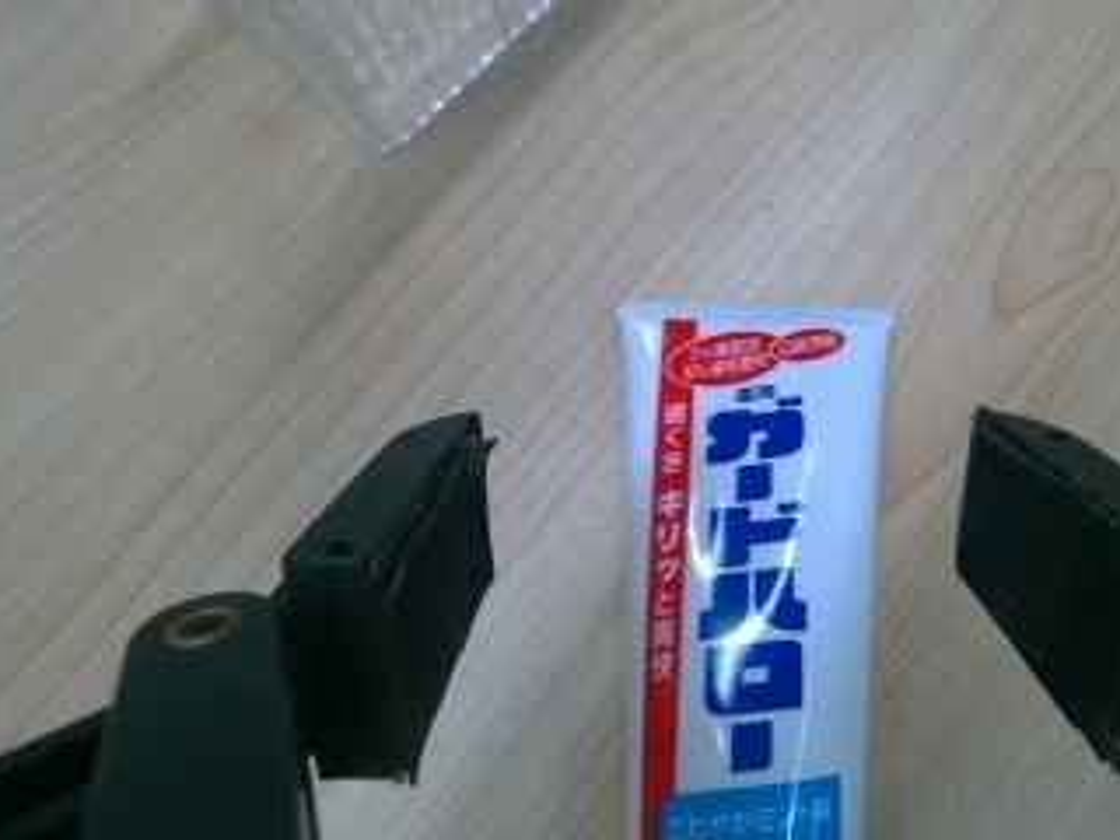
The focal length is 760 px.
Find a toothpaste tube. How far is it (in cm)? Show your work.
Pixel: (754, 376)
Edges: (631, 572), (869, 572)
Span in pixels = 869 - 631 = 238 px
True span ≈ 4.7 cm
Depth = focal length * true span / span in pixels = 760 * 4.7 / 238 = 15.0 cm
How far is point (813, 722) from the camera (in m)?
0.14
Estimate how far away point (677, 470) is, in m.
0.15
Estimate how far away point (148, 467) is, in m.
0.18
